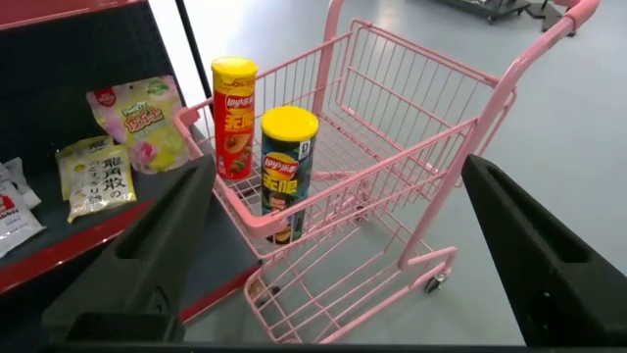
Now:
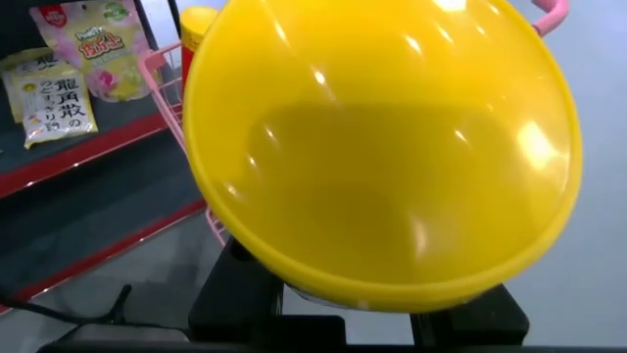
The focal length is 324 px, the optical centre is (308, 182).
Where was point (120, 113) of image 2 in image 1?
[158, 183]
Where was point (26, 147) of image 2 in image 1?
[69, 221]
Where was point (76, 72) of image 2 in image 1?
[122, 150]
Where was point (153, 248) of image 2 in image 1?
[188, 337]
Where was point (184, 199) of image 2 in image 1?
[221, 277]
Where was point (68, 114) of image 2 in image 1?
[110, 186]
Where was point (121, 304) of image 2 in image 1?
out of view
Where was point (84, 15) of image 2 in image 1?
[131, 93]
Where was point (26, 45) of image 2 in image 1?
[82, 137]
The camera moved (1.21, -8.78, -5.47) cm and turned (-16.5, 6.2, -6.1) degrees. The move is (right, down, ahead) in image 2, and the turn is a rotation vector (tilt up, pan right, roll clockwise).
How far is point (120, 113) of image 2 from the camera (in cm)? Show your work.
Match in image 1: (158, 183)
Lens distortion: small
Without the rotation = (158, 183) rotated by (16.5, -6.2, 6.1) degrees = (110, 64)
Shift in y = 64 - 113 = -49 px
Pixels from centre = 64 - 182 = -118 px
Depth = (focal length × move down - pixels from centre × move ahead) / shift = (324 × (-8.78) - (-118) × (-5.47)) / (-49) = (-2844.72 - 645.46) / (-49) = -3490.18 / (-49) = 71.2 cm
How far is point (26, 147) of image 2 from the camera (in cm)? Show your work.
Match in image 1: (69, 221)
Lens distortion: small
Without the rotation = (69, 221) rotated by (16.5, -6.2, 6.1) degrees = (6, 95)
Shift in y = 95 - 147 = -52 px
Pixels from centre = 95 - 182 = -87 px
Depth = (focal length × move down - pixels from centre × move ahead) / shift = (324 × (-8.78) - (-87) × (-5.47)) / (-52) = (-2844.72 - 475.89) / (-52) = -3320.61 / (-52) = 63.9 cm
